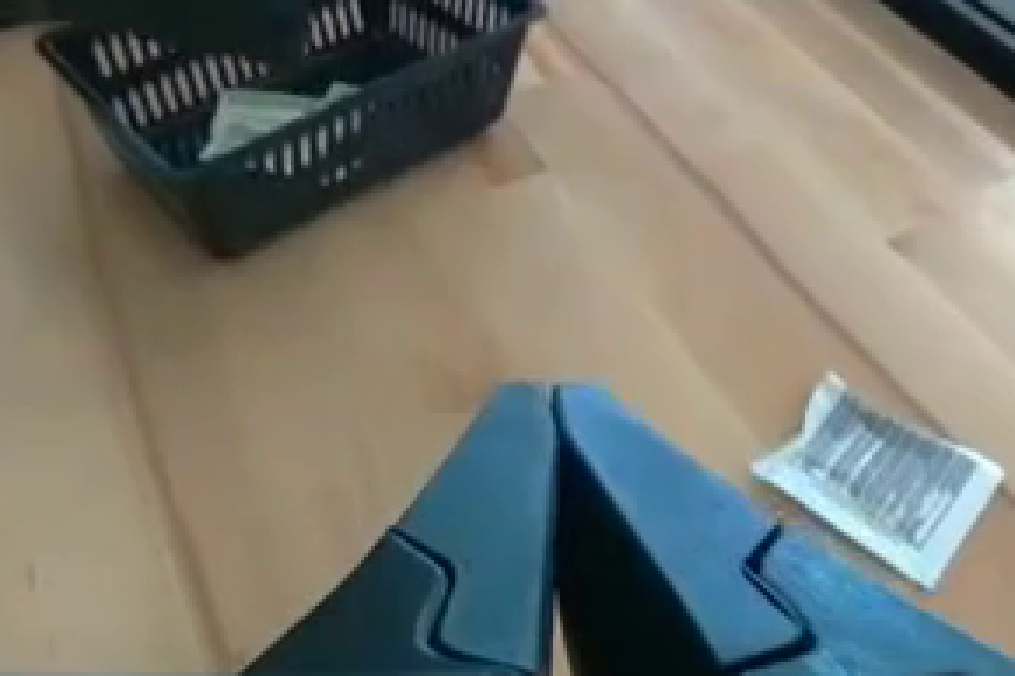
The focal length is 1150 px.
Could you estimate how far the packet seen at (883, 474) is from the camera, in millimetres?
321 mm
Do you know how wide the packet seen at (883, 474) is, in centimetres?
5.1 cm
